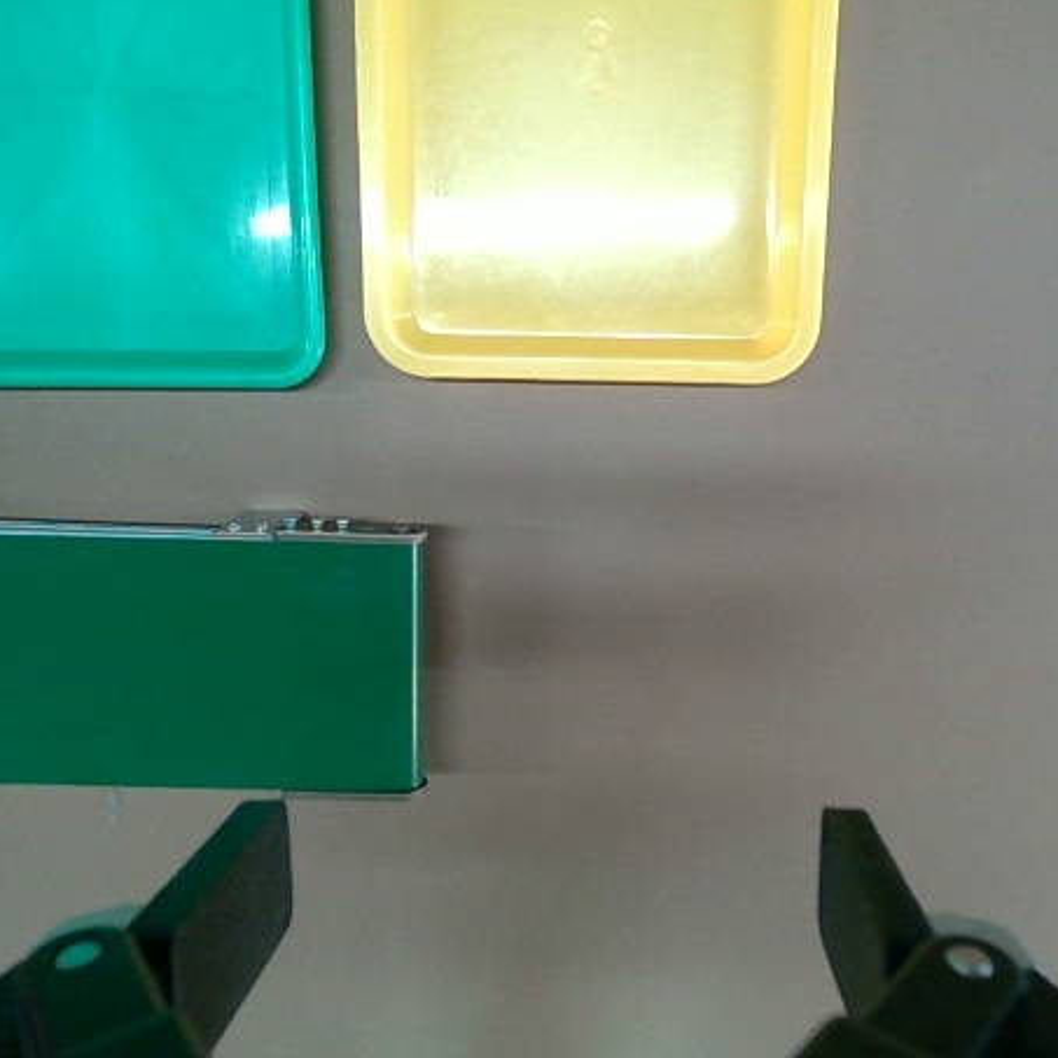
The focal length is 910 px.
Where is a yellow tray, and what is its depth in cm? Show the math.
Location: (594, 122)
Edge pixels: (363, 159), (827, 159)
Size in pixels = 827 − 363 = 464 px
Physical size ≈ 26.3 cm
Distance from the camera = focal length × physical size ÷ size in pixels = 910 × 26.3 ÷ 464 = 51.6 cm
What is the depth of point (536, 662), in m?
0.583
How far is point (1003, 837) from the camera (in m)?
0.618
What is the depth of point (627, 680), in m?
0.587
